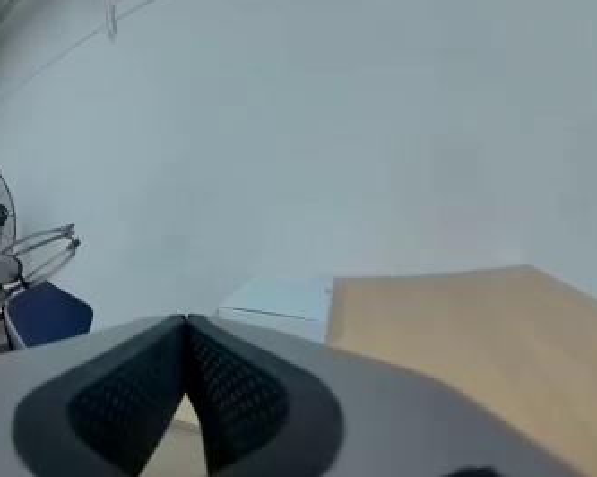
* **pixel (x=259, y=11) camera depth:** 88.4 centimetres
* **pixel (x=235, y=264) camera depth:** 108.4 centimetres
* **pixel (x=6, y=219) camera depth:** 102.4 centimetres
